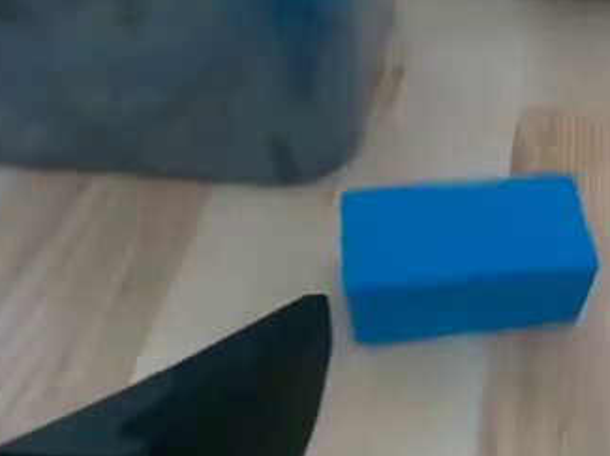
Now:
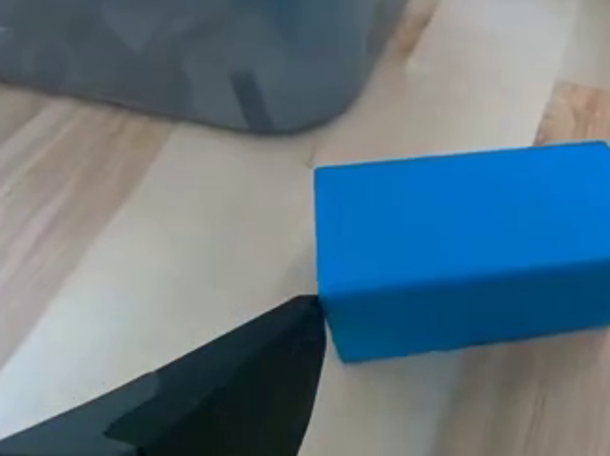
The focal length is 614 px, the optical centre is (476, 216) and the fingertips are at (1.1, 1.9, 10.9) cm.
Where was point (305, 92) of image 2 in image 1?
[317, 144]
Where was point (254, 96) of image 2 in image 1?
[284, 153]
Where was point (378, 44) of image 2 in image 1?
[369, 98]
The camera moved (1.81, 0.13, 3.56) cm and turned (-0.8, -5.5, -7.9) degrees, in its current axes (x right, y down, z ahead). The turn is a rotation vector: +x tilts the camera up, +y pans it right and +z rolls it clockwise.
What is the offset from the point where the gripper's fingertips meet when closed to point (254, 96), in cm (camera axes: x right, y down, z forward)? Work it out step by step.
Match in image 1: (284, 153)
Lens distortion: small
Corrected for the turn = (284, 153) rotated by (0.8, 5.5, 7.9) degrees = (357, 125)
Parallax in x = 357 - 254 = 103 px
Pixels from centre = 357 - 476 = -119 px
Depth = (focal length × move right - pixels from centre × move ahead) / parallax = (614 × 1.81 - (-119) × 3.56) / 103 = (1111.34 - (-423.64)) / 103 = 1534.98 / 103 = 14.9 cm
Right of the camera = (x - centre x) × depth / focal length = (254 - 476) × 14.9 / 614 = -5.4 cm
Down from the camera = (y - centre y) × depth / focal length = (96 - 216) × 14.9 / 614 = -2.9 cm
Offset = (right, down, depth) - fingertips = (-5.4, -2.9, 14.9) - (1.1, 1.9, 10.9) = (-6.5, -4.8, 4.0) cm
Between the fingers? no
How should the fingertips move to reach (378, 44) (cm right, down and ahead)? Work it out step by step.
Match in image 1: (369, 98)
Lens distortion: small
Corrected for the turn = (369, 98) rotated by (0.8, 5.5, 7.9) degrees = (446, 81)
Parallax in x = 446 - 378 = 68 px
Pixels from centre = 446 - 476 = -30 px
Depth = (focal length × move right - pixels from centre × move ahead) / parallax = (614 × 1.81 - (-30) × 3.56) / 68 = (1111.34 - (-106.8)) / 68 = 1218.14 / 68 = 17.9 cm
Right of the camera = (x - centre x) × depth / focal length = (378 - 476) × 17.9 / 614 = -2.9 cm
Down from the camera = (y - centre y) × depth / focal length = (44 - 216) × 17.9 / 614 = -5.0 cm
Offset = (right, down, depth) - fingertips = (-2.9, -5.0, 17.9) - (1.1, 1.9, 10.9) = (-4.0, -6.9, 7.0) cm
Between the fingers? no
